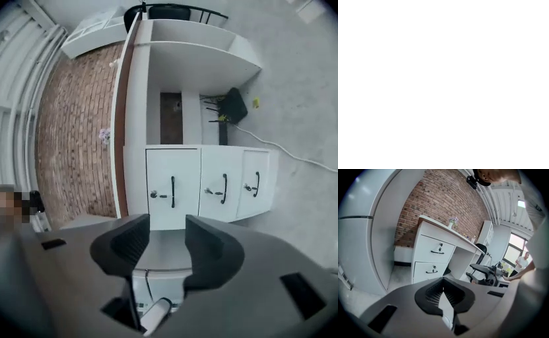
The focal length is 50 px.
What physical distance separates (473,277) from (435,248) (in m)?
0.284

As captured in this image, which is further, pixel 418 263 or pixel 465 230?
pixel 465 230

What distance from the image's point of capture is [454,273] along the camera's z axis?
39.84 inches

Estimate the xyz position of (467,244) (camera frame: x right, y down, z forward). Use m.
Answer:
(0.279, -0.105, 0.535)

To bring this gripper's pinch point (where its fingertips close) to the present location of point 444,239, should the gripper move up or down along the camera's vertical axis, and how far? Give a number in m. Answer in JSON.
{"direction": "up", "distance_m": 0.153}

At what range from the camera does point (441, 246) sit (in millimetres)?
367

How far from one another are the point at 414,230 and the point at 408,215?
0.775 feet

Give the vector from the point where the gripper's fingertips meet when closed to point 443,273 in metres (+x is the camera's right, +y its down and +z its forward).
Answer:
(0.005, 0.346, 0.853)

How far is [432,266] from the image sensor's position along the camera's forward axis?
0.405 meters

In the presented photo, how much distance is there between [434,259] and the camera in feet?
1.283

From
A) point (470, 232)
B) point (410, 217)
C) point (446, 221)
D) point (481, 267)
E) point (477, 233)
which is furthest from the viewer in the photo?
point (477, 233)

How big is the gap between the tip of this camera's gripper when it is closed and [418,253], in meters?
0.264

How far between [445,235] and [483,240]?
5.404ft

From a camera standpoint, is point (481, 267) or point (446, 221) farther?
point (446, 221)

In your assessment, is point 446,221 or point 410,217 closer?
point 410,217

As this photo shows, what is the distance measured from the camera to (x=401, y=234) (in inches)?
22.61

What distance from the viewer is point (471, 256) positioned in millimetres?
778

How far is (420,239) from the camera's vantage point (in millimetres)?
277

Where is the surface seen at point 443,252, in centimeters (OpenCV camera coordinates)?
(0.0, -1.2, 39.9)

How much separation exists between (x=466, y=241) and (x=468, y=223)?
0.967m

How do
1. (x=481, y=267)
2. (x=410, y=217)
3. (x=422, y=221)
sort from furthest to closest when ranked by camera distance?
(x=410, y=217) → (x=422, y=221) → (x=481, y=267)

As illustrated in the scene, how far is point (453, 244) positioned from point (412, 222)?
671mm

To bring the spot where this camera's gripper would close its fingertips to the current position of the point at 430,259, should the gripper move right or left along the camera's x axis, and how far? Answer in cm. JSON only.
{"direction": "left", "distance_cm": 10.4}

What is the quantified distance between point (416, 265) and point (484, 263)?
169.3 cm

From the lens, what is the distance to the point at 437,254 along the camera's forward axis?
38.2 cm

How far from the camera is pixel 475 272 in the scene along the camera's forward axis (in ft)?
4.626

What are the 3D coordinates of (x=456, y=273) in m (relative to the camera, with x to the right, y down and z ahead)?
(0.266, 0.407, 0.983)
